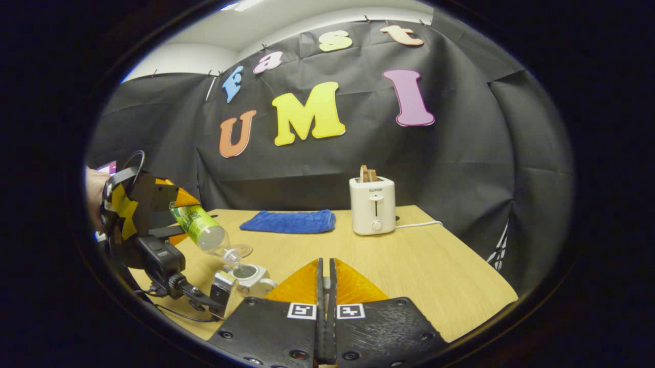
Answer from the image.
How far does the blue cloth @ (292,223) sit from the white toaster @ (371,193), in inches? About 12.0 in
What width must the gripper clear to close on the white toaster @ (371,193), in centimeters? About 12.0 cm
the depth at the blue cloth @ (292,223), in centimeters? About 55.4 cm
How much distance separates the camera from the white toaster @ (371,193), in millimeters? About 414 mm
